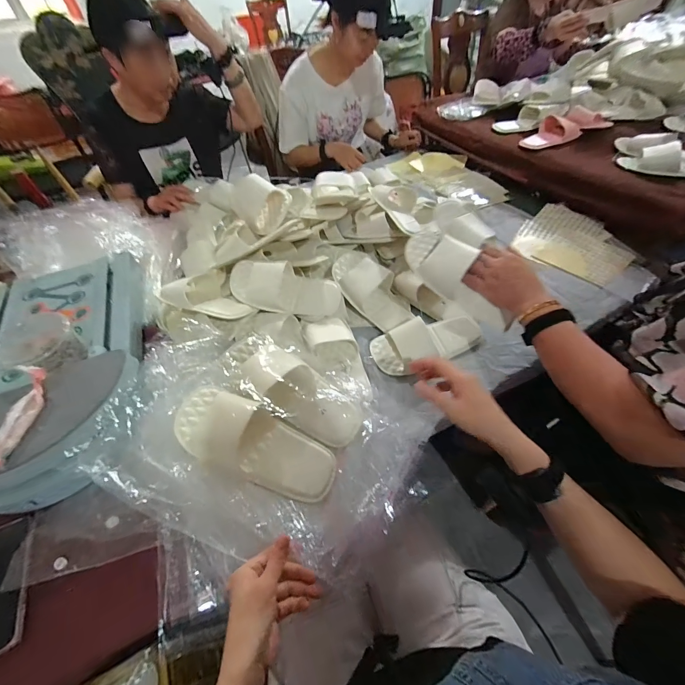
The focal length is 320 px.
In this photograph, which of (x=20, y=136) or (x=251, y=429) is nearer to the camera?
(x=251, y=429)

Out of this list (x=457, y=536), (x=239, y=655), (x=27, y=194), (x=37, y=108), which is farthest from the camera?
(x=37, y=108)

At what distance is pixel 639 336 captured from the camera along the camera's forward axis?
0.507 m

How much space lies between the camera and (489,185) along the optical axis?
3.178ft

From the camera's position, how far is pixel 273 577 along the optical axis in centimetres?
36.4

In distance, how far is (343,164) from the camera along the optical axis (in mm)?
1065

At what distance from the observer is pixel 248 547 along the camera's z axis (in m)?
0.427

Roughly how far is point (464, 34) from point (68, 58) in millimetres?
1934

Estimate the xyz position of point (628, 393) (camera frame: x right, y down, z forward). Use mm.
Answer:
(333, 59, 368)

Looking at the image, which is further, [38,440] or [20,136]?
[20,136]

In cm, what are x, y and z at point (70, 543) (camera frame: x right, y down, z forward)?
(-39.6, 29.3, 47.3)

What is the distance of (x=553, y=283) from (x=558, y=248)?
134 mm

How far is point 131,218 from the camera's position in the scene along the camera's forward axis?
0.818 metres

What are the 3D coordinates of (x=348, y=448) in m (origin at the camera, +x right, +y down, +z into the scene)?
(0.010, 0.174, 0.525)

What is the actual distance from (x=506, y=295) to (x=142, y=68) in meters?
1.049

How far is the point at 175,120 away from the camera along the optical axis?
997mm

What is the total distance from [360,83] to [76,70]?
5.332ft

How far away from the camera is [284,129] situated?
106.9 centimetres

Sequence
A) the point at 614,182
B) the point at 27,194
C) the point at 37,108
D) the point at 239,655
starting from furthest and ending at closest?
the point at 37,108 → the point at 27,194 → the point at 614,182 → the point at 239,655

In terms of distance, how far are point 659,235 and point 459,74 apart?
1.366 meters

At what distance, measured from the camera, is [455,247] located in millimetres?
518

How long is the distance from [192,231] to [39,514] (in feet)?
2.207

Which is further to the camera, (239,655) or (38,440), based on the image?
(38,440)
